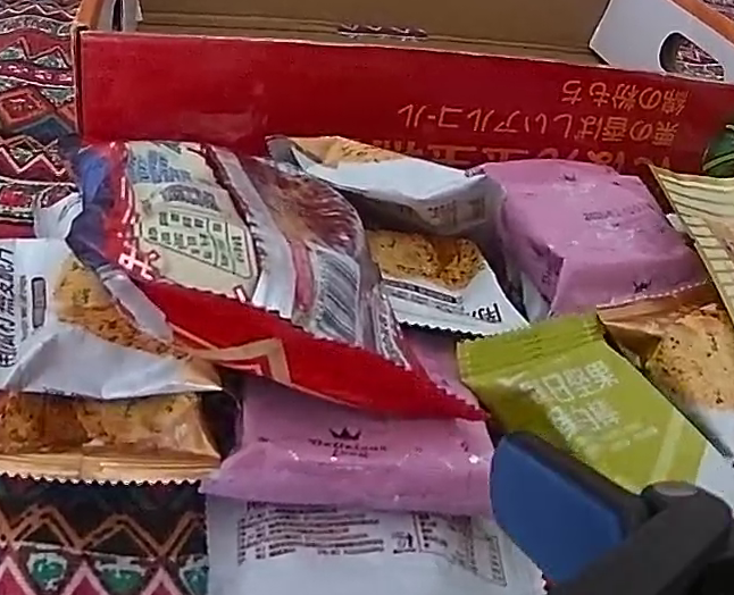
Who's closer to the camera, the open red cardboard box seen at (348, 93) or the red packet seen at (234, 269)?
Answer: the red packet
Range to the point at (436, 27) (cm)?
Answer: around 52.0 centimeters
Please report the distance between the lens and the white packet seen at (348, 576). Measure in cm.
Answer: around 17.5 centimeters
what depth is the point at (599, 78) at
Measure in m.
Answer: around 0.310 meters
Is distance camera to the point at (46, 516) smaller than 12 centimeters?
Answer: no
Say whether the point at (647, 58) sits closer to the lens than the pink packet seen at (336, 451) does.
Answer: no
